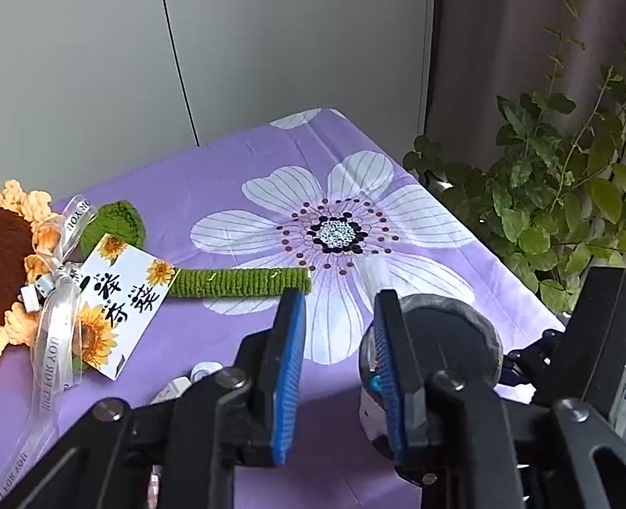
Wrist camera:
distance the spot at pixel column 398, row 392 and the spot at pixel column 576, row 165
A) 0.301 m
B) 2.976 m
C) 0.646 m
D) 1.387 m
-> C
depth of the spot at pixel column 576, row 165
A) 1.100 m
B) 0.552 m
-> B
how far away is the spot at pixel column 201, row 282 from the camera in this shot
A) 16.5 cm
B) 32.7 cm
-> B
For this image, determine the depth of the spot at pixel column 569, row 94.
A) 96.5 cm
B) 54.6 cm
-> B
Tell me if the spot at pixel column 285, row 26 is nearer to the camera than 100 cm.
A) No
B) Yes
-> B
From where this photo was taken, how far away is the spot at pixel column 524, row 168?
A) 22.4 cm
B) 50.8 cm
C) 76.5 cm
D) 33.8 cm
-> B
